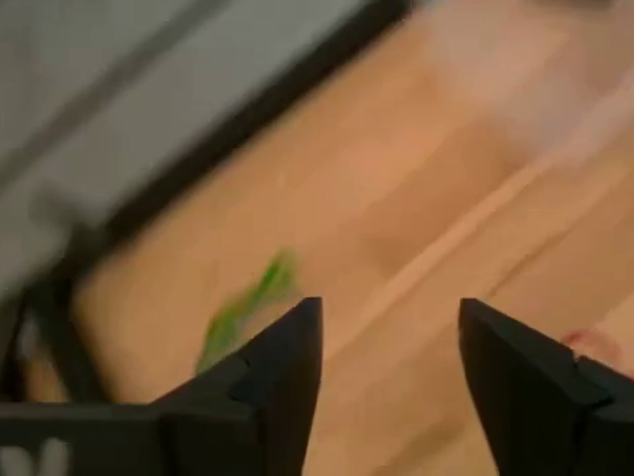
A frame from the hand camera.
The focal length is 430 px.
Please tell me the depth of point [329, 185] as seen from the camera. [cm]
approximately 27.7 cm
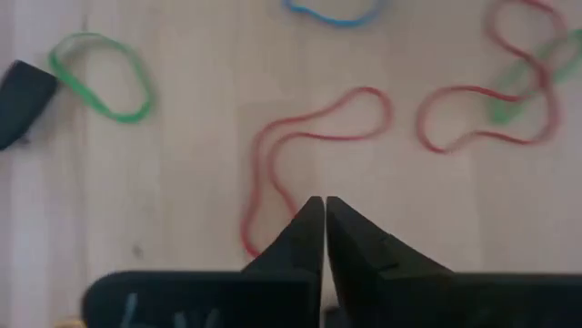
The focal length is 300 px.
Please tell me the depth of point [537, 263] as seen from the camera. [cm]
approximately 17.4 cm
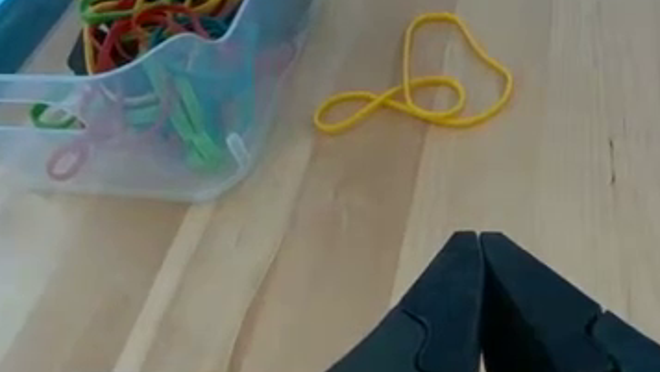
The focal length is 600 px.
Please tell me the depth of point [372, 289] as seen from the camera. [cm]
approximately 21.0 cm
